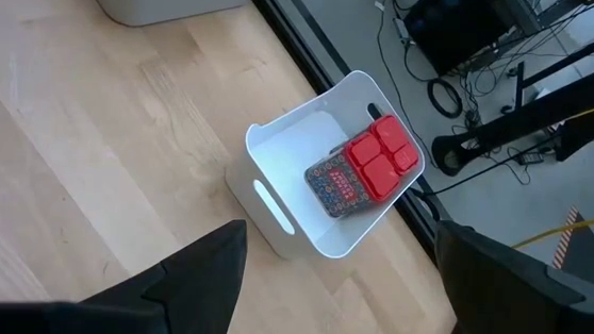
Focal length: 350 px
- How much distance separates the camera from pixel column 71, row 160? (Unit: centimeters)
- 29.1 centimeters
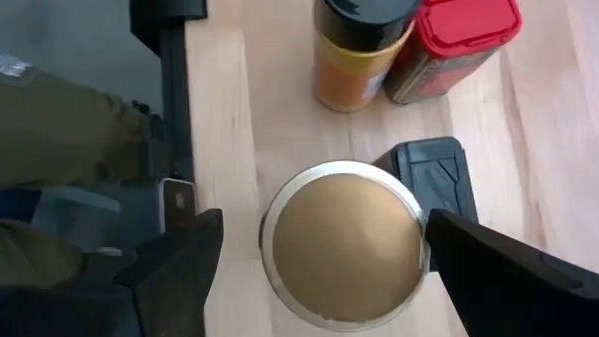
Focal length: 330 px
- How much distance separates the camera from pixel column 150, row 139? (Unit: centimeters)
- 19.7 centimeters
